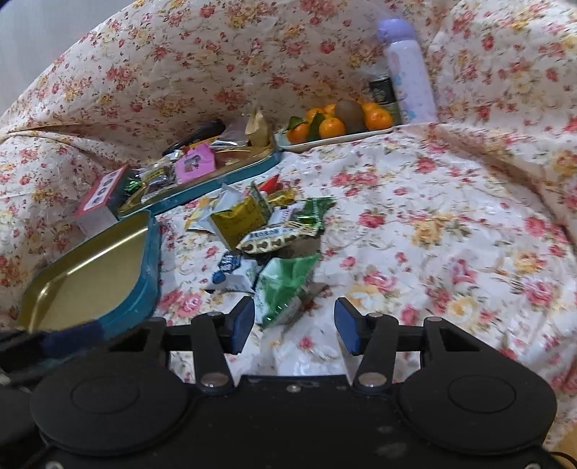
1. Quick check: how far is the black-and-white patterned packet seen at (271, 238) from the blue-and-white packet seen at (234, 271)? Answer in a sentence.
The distance from the black-and-white patterned packet seen at (271, 238) to the blue-and-white packet seen at (234, 271) is 4.1 cm.
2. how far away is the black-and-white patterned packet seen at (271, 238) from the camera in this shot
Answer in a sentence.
By my estimate, the black-and-white patterned packet seen at (271, 238) is 22.2 cm from the camera.
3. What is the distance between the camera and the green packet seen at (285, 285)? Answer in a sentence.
The distance from the camera to the green packet seen at (285, 285) is 19.2 cm.
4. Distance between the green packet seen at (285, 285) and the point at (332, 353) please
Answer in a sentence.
Going straight from the green packet seen at (285, 285) to the point at (332, 353) covers 5.9 cm.
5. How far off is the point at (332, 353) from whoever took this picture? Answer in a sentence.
In this image, the depth of the point at (332, 353) is roughly 16.8 cm.
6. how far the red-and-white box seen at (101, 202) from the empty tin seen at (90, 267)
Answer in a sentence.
From the red-and-white box seen at (101, 202) to the empty tin seen at (90, 267) it is 12.1 cm.
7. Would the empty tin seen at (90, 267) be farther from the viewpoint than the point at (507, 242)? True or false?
true
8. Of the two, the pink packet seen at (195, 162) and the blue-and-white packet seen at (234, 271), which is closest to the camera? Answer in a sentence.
For the pink packet seen at (195, 162) versus the blue-and-white packet seen at (234, 271), closer to the camera is the blue-and-white packet.
